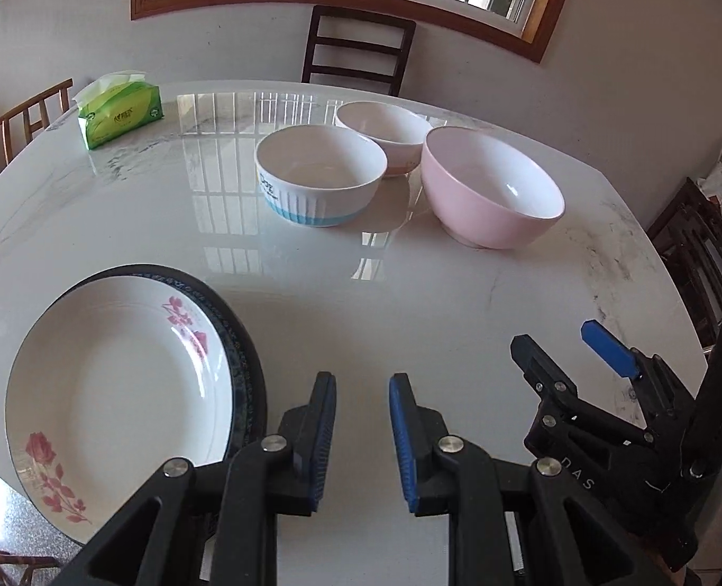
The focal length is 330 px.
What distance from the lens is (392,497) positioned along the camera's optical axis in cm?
16.7

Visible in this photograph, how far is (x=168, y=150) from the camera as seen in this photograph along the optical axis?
330 mm

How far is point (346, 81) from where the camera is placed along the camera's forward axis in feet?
3.17

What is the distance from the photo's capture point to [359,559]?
0.14 meters

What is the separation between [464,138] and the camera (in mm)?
305

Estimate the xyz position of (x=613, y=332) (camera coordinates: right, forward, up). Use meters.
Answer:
(0.288, 0.287, -0.044)

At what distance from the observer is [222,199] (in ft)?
0.95

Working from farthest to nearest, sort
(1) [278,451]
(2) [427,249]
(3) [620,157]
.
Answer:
1. (3) [620,157]
2. (2) [427,249]
3. (1) [278,451]

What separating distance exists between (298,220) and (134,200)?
0.627 ft

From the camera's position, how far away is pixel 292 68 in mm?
910

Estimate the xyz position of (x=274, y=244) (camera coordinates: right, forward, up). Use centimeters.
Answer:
(-7.3, 26.6, 4.1)

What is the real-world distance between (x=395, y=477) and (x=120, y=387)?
0.18 metres

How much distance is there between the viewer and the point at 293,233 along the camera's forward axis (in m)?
0.28

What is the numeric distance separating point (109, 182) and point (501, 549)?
438 millimetres

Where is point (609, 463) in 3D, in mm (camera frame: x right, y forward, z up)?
(102, 89, -70)

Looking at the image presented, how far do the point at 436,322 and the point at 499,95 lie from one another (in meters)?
1.19

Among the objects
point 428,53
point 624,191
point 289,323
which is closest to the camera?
point 289,323

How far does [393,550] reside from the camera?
0.15 m

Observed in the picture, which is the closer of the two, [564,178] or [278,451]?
[278,451]

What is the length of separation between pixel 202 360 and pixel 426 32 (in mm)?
1169

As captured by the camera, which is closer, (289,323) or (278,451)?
(278,451)

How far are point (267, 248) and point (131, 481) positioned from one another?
0.672 ft

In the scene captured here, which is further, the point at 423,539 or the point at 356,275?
the point at 356,275
